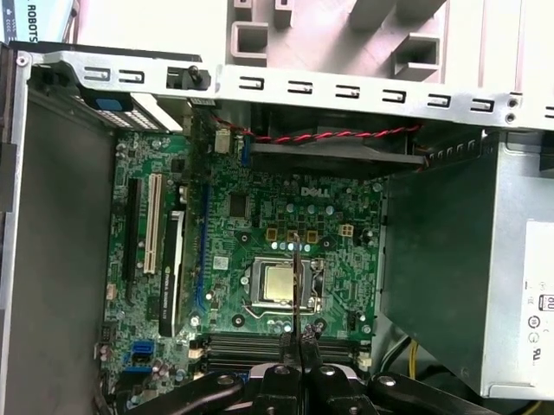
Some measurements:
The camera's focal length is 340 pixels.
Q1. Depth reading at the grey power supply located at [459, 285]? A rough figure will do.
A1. The camera is 20 cm from the grey power supply located at [459, 285].

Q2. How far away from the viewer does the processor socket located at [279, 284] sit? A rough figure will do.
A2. Close to 31 cm.

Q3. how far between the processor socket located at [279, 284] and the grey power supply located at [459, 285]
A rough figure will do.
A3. About 15 cm, straight-line.

